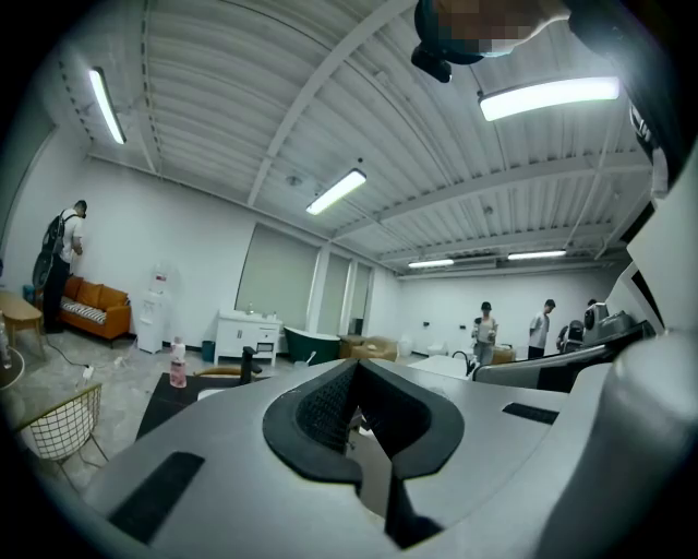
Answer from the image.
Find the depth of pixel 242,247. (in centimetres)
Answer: 267.7 cm
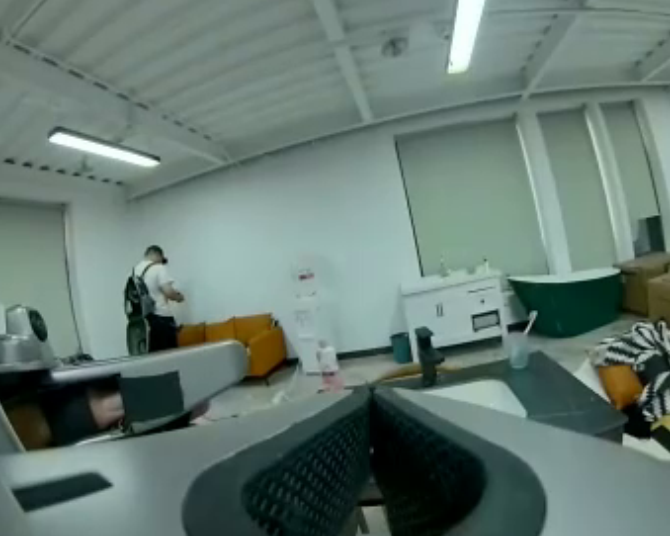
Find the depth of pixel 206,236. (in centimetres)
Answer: 387.4 cm
